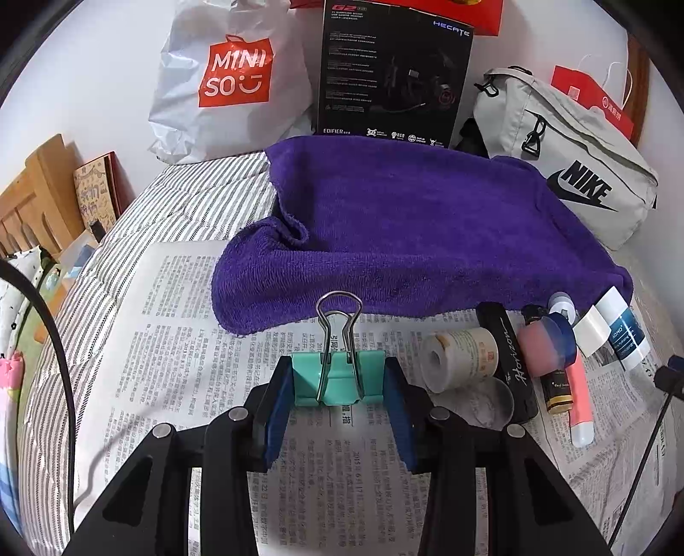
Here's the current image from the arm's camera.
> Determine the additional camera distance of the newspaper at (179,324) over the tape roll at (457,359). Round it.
3 centimetres.
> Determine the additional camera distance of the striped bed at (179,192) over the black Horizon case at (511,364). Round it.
12 centimetres.
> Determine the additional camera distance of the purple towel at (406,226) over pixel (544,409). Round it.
9 centimetres.
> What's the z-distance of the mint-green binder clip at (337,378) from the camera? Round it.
11 centimetres.
